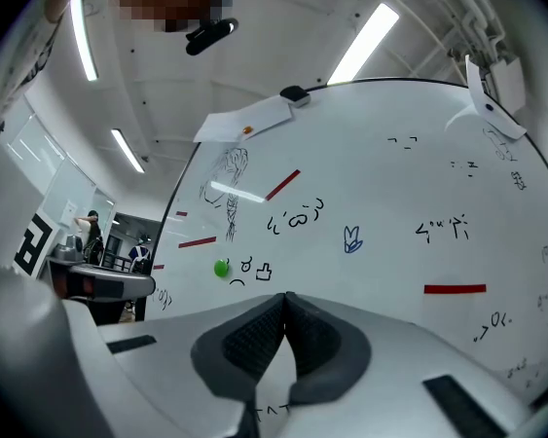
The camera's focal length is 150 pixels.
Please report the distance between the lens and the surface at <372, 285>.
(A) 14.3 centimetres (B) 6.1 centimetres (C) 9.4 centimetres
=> A
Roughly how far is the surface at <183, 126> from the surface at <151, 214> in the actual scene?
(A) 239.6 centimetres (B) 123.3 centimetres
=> A
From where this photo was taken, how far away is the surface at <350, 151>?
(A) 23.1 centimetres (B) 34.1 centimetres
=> A
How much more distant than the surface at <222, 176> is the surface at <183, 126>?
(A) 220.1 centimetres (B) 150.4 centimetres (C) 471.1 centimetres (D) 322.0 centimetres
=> A
